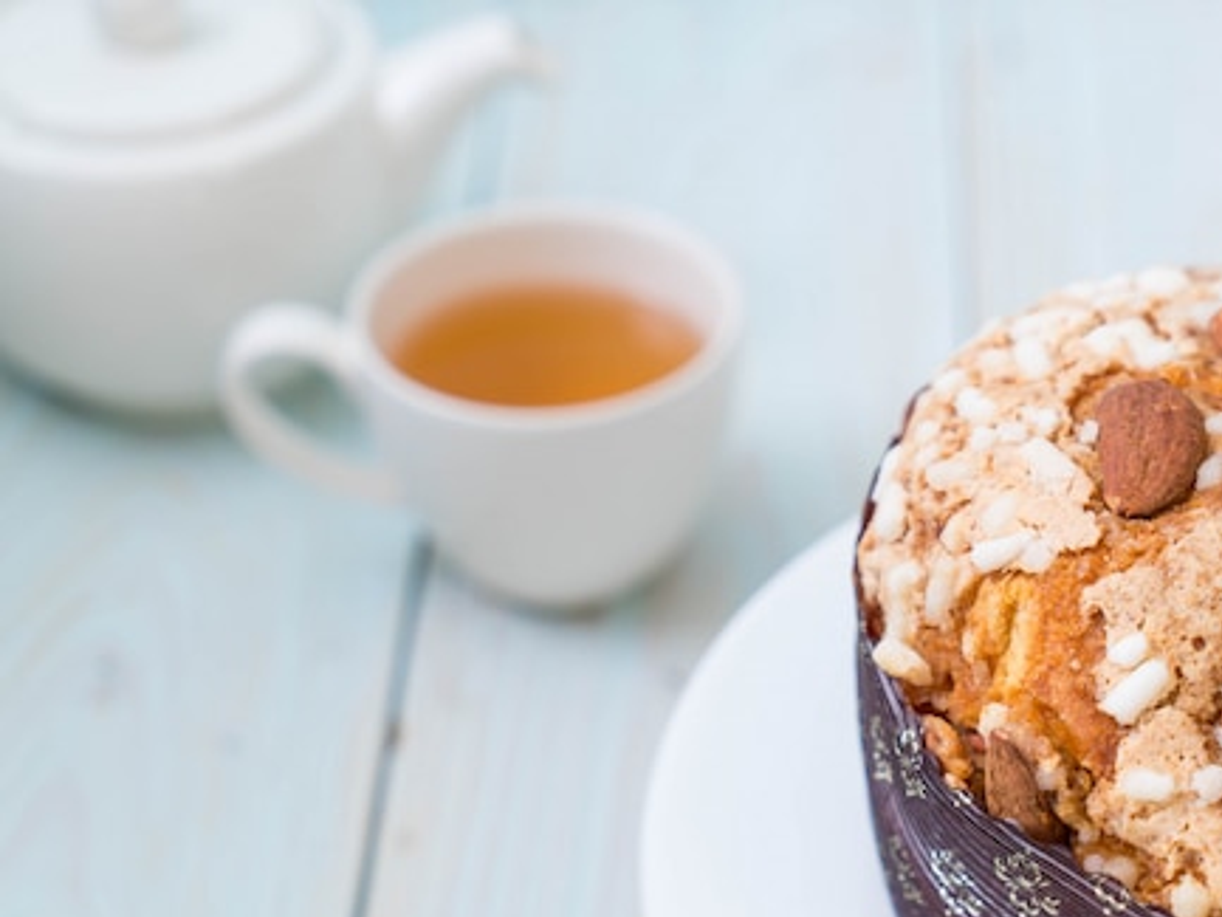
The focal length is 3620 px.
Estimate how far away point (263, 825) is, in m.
0.65
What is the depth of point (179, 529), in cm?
71.3
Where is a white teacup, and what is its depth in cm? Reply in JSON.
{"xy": [498, 455], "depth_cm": 65.6}
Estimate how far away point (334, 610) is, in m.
0.70
